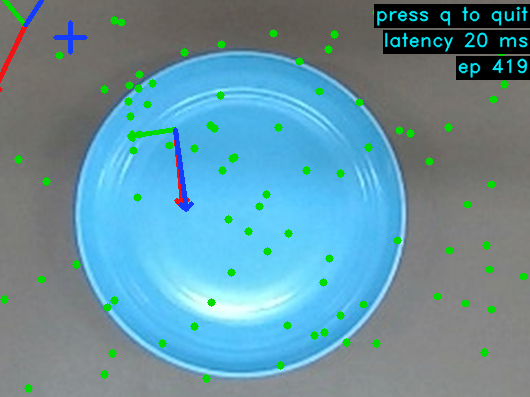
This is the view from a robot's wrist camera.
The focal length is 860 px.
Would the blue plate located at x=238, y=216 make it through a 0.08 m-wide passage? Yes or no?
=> No.
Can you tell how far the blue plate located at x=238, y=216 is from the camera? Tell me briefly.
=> The camera is 0.532 m from the blue plate located at x=238, y=216.
